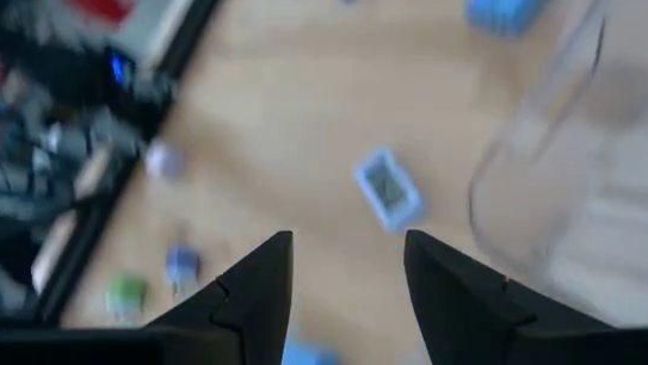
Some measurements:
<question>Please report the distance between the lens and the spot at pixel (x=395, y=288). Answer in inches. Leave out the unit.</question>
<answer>11.5</answer>
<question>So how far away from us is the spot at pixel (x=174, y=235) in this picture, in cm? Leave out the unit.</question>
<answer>48.3</answer>
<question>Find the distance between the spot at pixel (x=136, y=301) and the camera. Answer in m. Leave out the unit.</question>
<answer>0.462</answer>
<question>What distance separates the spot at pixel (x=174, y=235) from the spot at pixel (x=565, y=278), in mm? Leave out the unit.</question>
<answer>415</answer>
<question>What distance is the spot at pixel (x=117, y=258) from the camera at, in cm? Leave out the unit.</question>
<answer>54.7</answer>
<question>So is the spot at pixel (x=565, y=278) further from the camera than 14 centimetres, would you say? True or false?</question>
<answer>True</answer>
